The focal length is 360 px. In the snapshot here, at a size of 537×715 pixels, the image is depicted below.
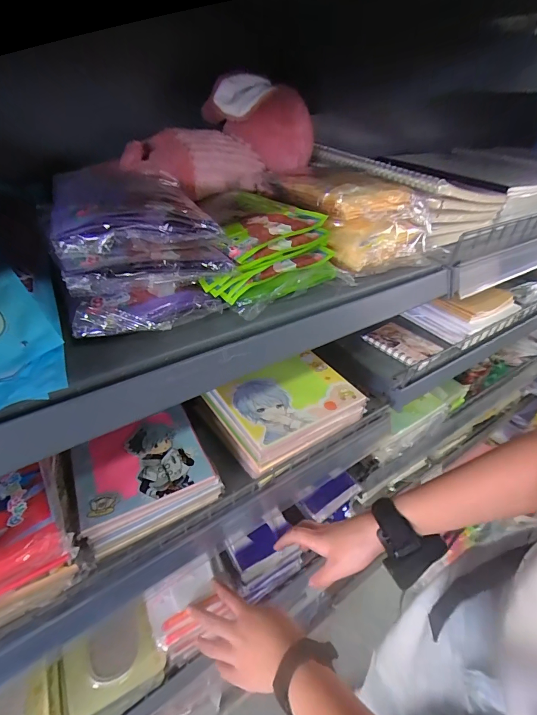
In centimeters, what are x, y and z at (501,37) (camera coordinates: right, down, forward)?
(20.6, -28.4, 31.7)

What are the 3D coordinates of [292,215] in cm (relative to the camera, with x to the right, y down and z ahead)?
(2.3, -13.4, 33.7)

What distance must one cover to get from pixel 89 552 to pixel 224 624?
0.191 metres

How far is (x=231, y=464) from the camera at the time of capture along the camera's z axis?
0.481 m

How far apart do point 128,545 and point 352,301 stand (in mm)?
343

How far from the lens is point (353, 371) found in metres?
0.568

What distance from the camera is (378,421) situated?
0.543m

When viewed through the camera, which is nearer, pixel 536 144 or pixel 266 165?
pixel 266 165

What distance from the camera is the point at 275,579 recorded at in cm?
53.0

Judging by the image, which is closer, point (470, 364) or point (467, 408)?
point (470, 364)

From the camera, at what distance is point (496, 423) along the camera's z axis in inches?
44.94

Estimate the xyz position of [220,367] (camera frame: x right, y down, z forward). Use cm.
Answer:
(-3.6, 0.8, 26.7)

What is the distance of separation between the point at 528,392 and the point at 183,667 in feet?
4.079

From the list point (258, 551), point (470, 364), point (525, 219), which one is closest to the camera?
point (525, 219)

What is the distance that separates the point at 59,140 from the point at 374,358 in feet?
1.725

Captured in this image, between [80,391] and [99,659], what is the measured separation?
17.20 inches

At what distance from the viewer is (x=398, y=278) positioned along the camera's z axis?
1.243 ft

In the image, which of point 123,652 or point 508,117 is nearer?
point 123,652

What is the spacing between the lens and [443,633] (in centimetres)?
49.2

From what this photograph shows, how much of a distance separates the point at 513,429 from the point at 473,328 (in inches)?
41.81

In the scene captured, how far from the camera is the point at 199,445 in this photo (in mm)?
434

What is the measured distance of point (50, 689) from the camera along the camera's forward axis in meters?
0.423

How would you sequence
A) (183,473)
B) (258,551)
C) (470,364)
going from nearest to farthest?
1. (183,473)
2. (258,551)
3. (470,364)
